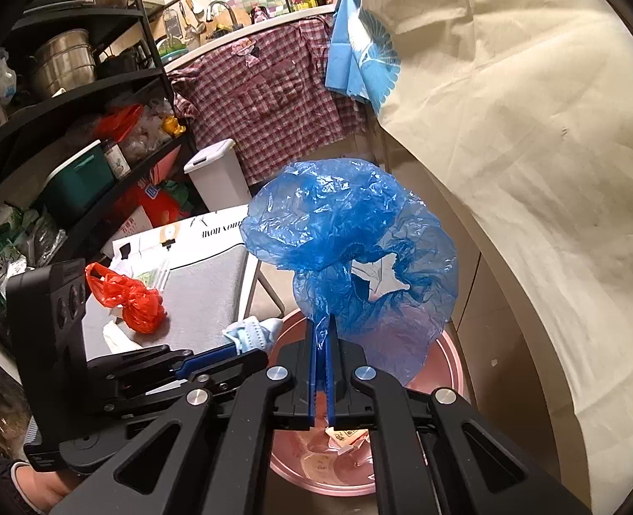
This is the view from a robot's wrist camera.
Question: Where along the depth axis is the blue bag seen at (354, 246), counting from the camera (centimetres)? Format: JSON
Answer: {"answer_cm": 11.2}

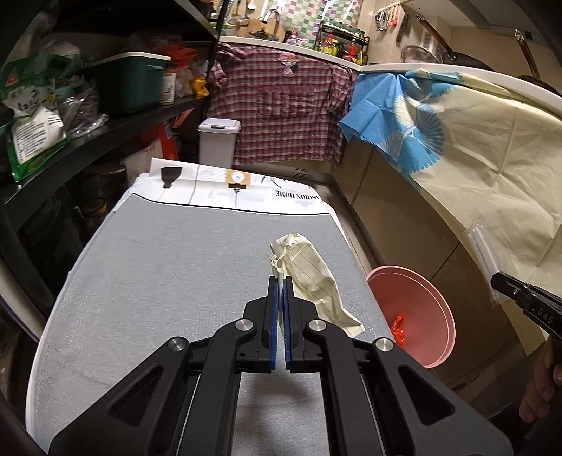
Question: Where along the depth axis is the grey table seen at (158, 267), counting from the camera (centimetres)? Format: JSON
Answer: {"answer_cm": 26.5}

